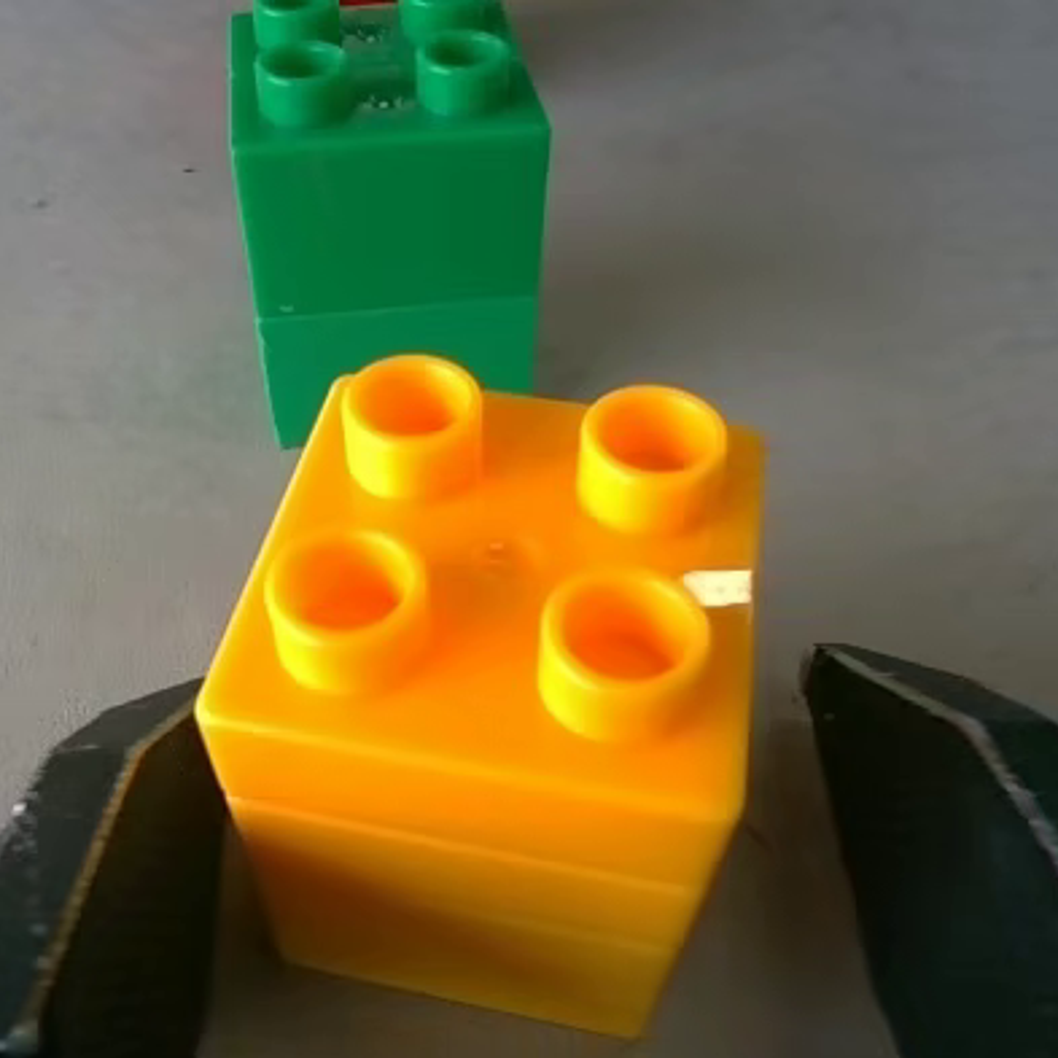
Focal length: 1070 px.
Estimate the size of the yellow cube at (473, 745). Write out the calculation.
True size ≈ 5.1 cm
Endpoints: (418, 991), (550, 402)
Apparent size = √((550 - 418)² + (991 - 402)²) = 604 px
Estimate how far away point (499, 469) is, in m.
0.085
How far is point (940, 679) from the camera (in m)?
0.086
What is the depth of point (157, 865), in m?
0.077
